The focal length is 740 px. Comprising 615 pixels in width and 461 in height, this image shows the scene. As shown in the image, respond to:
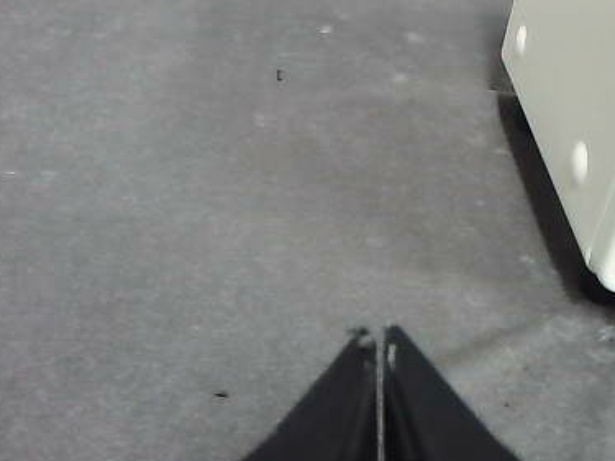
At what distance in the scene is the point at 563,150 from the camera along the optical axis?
1.035ft

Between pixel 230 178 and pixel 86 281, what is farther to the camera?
pixel 230 178

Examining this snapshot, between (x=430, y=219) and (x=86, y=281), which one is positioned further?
(x=430, y=219)

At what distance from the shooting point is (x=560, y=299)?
0.310 m

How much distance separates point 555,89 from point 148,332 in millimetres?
206

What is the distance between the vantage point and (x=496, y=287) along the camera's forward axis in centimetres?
31.3

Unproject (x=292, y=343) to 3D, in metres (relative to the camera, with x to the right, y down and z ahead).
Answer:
(-0.005, 0.042, 0.281)

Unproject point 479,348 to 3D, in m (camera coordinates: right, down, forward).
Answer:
(0.066, 0.045, 0.286)

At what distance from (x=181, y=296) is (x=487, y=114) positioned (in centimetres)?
23.1

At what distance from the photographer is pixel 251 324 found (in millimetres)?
288

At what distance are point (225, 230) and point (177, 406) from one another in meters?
0.094

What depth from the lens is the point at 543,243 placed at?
341 mm

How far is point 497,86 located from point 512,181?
113mm

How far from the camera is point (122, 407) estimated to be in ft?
0.838

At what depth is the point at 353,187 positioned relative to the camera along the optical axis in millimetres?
365

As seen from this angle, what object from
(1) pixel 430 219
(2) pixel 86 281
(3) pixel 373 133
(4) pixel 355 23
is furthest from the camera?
(4) pixel 355 23

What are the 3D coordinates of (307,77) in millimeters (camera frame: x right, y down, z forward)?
(0, -94, 455)

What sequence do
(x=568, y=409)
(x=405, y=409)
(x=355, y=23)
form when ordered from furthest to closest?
1. (x=355, y=23)
2. (x=568, y=409)
3. (x=405, y=409)

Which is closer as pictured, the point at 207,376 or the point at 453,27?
the point at 207,376

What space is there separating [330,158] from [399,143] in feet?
0.142

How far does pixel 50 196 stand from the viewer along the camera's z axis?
0.342m

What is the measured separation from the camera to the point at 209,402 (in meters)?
0.258

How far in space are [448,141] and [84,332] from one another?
21.9 cm
